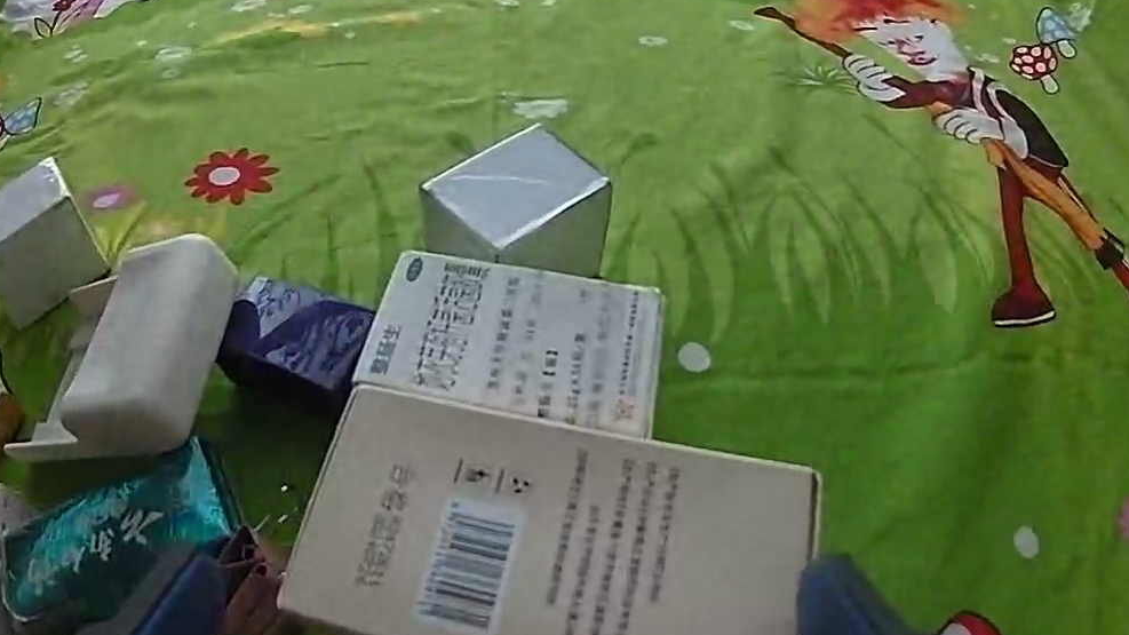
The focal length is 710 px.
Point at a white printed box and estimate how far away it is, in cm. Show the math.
Location: (534, 347)
Edges: (377, 313), (659, 367)
Size in pixels = sqrt((659 - 377)^2 + (367 - 313)^2) = 287 px
Actual size ≈ 6.8 cm
Depth = focal length * actual size / size in pixels = 710 * 6.8 / 287 = 16.8 cm
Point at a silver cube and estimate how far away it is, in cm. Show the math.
Location: (519, 207)
Edges: (429, 179), (610, 208)
Size in pixels = sqrt((610 - 429)^2 + (208 - 179)^2) = 183 px
Actual size ≈ 5.1 cm
Depth = focal length * actual size / size in pixels = 710 * 5.1 / 183 = 19.8 cm
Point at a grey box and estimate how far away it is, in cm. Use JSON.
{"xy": [26, 238], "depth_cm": 20.2}
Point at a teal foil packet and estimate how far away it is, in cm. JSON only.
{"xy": [113, 539], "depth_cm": 15.1}
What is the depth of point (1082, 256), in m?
0.223
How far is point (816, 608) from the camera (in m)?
0.100
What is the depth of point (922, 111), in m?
0.272
